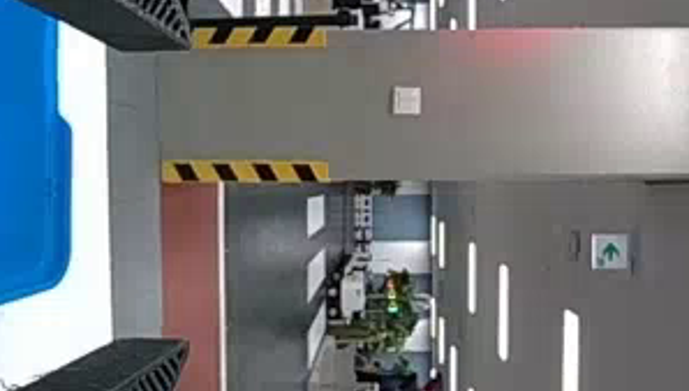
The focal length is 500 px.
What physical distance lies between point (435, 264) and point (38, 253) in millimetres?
7588

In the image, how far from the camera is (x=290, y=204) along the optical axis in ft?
15.90

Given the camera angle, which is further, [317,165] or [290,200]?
[290,200]

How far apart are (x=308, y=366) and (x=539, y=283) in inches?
107.28

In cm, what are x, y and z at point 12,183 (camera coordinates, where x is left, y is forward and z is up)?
(22.8, 35.8, 0.8)

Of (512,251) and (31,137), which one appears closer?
(31,137)

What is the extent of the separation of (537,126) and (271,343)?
292.3 centimetres

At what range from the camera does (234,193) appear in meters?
3.37

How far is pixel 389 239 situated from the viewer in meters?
7.75

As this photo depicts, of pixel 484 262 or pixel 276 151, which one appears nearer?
pixel 276 151

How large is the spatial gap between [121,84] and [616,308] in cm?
322.9

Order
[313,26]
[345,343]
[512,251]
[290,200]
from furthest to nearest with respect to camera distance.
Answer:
1. [345,343]
2. [512,251]
3. [290,200]
4. [313,26]

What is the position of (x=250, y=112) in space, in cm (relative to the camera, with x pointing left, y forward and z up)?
(41.9, 229.6, 37.8)

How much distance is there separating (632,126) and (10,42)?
7.750 ft

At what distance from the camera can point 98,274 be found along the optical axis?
537mm

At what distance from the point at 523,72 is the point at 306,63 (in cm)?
98.1

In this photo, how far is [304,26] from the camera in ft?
7.67

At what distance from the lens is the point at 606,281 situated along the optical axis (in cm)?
340.9

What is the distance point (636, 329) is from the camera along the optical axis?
3019 mm

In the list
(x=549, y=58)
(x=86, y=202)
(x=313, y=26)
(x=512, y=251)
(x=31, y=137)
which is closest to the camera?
(x=31, y=137)

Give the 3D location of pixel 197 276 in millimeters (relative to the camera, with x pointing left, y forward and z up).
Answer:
(869, 3040, -483)

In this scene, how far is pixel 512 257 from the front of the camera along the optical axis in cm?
556.1

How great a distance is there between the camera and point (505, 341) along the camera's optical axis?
5649 mm
